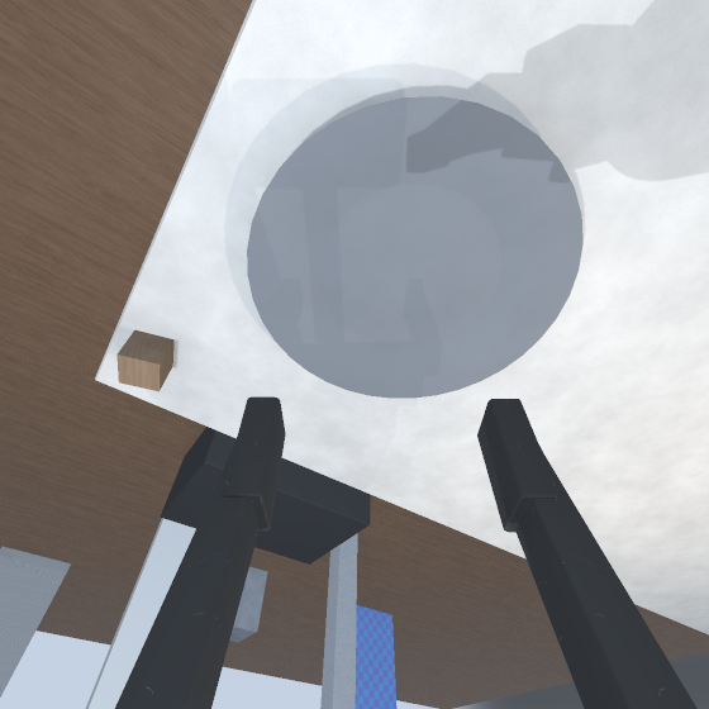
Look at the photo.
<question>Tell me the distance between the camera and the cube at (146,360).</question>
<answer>34.8 centimeters</answer>
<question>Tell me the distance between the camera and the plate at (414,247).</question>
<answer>30.9 centimeters</answer>
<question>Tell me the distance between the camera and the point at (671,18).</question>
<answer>22.4 centimeters</answer>
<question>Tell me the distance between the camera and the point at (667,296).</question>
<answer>33.7 centimeters</answer>
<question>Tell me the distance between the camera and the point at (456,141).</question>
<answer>25.4 centimeters</answer>
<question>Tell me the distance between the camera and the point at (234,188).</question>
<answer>28.7 centimeters</answer>
